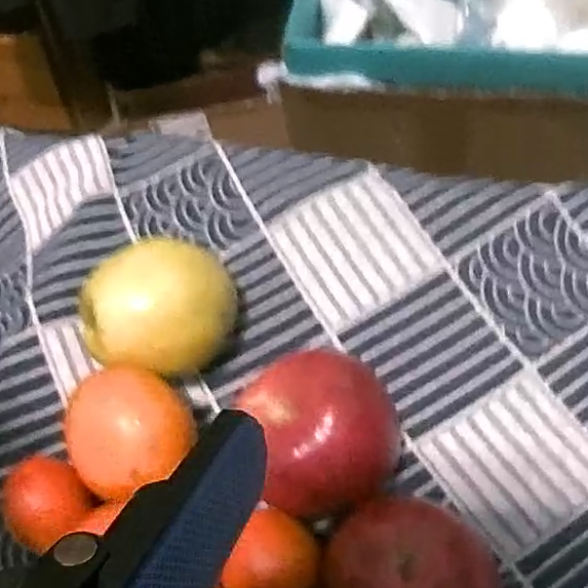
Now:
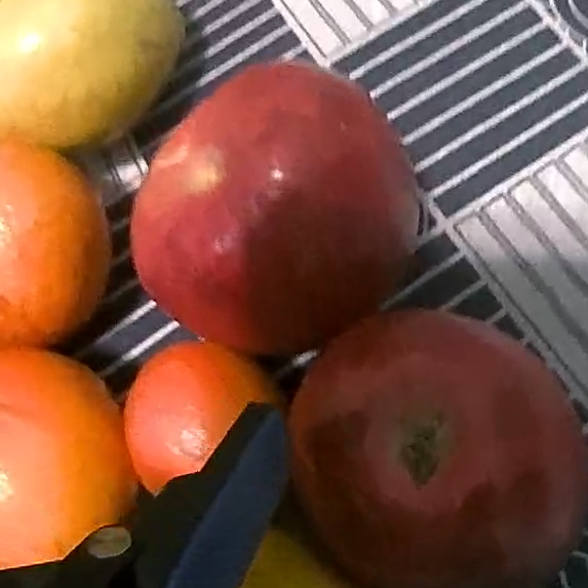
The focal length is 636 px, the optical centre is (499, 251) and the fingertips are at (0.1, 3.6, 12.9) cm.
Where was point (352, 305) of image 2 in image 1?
[363, 492]
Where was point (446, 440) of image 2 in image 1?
[420, 562]
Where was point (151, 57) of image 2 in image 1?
[224, 322]
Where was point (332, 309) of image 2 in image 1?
[351, 493]
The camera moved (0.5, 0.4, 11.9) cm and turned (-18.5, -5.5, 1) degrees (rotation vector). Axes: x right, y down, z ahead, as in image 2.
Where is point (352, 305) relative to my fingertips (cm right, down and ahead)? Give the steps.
Same point in image 1: (363, 492)
Lens distortion: too large to triangulate
Estimated depth ≈ 14.3 cm
Right of the camera = (x − centre x) × depth ÷ focal length = (352 − 499) × 14.3 ÷ 636 = -3.3 cm
Down from the camera = (y − centre y) × depth ÷ focal length = (305 − 251) × 14.3 ÷ 636 = 1.2 cm
Offset = (right, down, depth) − fingertips = (-3.3, 1.2, 14.3) − (0.1, 3.6, 12.9) = (-3.4, -2.4, 1.4) cm
Would the fingertips close on that exact spot? no
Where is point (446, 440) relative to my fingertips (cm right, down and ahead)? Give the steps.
Same point in image 1: (420, 562)
Lens distortion: too large to triangulate
Estimated depth ≈ 11.9 cm
Right of the camera ≈ -1.0 cm
Down from the camera ≈ 3.7 cm
Offset = (right, down, depth) − fingertips = (-1.0, 3.7, 11.9) − (0.1, 3.6, 12.9) = (-1.1, 0.1, -1.0) cm
Would the fingertips close on that exact spot? yes
